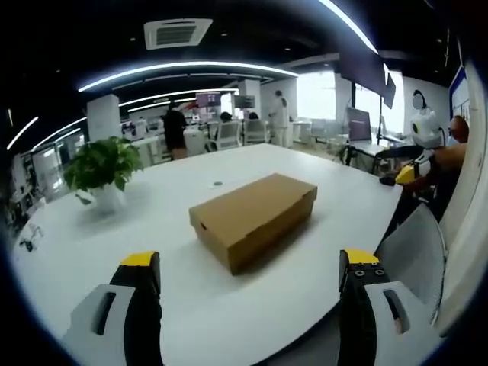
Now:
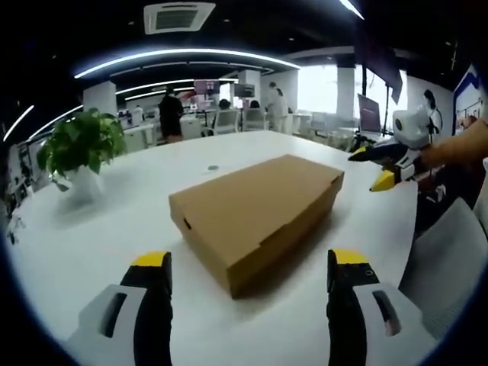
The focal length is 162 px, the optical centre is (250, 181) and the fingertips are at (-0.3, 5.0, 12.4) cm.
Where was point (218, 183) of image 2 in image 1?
[224, 198]
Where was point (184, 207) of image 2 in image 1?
[201, 215]
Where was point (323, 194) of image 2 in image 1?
[295, 204]
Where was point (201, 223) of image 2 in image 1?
[213, 224]
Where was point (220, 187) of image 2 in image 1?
[226, 201]
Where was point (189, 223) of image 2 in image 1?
[205, 225]
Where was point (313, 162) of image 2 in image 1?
[294, 179]
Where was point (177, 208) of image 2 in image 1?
[195, 217]
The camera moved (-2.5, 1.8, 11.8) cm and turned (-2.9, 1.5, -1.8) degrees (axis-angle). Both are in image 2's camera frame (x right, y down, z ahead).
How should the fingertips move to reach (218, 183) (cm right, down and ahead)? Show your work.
Match in image 1: (224, 198)
Lens distortion: small
Corrected for the turn = (224, 198) rotated by (2.9, -1.5, 1.8) degrees = (219, 189)
Disparity in y = 189 - 183 = 6 px, too small to triangulate
Depth by eye: about 25.2 cm
Right of the camera = (x - centre x) * depth / focal length = (218 - 250) * 25.2 / 162 = -5.0 cm
Down from the camera = (y - centre y) * depth / focal length = (183 - 181) * 25.2 / 162 = 0.3 cm
Offset = (right, down, depth) - fingertips = (-5.0, 0.3, 25.2) - (-0.3, 5.0, 12.4) = (-4.7, -4.7, 12.8) cm
Would the fingertips close on that exact spot? no
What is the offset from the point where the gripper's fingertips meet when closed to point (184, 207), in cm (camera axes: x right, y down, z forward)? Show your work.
Match in image 1: (201, 215)
Lens distortion: too large to triangulate
Depth by eye: about 20.0 cm
Right of the camera: about -8.7 cm
Down from the camera: about 3.3 cm
Offset = (right, down, depth) - fingertips = (-8.7, 3.3, 20.0) - (-0.3, 5.0, 12.4) = (-8.4, -1.7, 7.6) cm
Would the fingertips close on that exact spot? no
